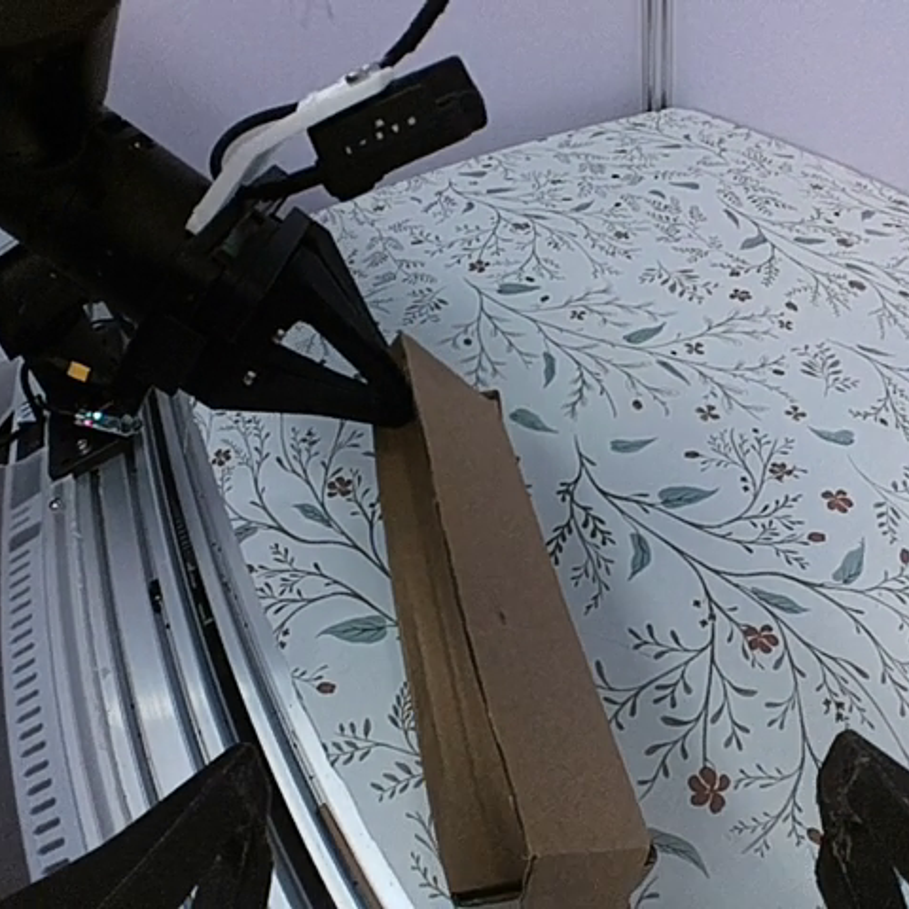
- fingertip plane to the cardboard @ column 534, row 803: 3.0 centimeters
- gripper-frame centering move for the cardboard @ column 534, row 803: left by 0.1 centimeters, down by 5.0 centimeters
